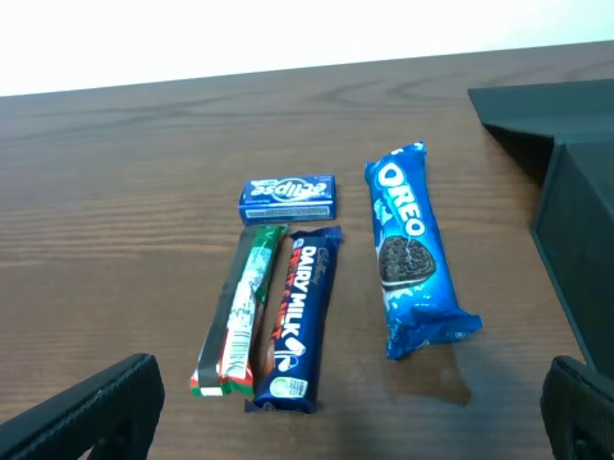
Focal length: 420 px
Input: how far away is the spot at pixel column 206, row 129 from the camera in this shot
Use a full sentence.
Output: The depth of the spot at pixel column 206, row 129 is 49.0 cm.
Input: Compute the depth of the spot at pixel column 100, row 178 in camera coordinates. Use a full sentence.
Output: The camera is separated from the spot at pixel column 100, row 178 by 44.5 cm.
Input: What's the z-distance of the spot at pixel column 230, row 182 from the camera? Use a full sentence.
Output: The spot at pixel column 230, row 182 lies at roughly 40.7 cm from the camera.
